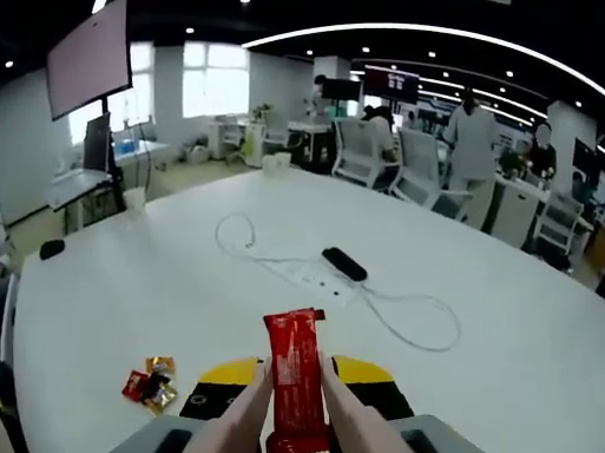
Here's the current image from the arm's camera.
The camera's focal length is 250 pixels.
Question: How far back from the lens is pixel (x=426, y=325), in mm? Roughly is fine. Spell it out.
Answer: Three hundred sixty-two millimetres.

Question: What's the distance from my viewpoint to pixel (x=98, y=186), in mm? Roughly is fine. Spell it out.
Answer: Six hundred sixty-three millimetres.

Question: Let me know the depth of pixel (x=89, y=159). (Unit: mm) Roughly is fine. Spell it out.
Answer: Seven hundred fifty-six millimetres.

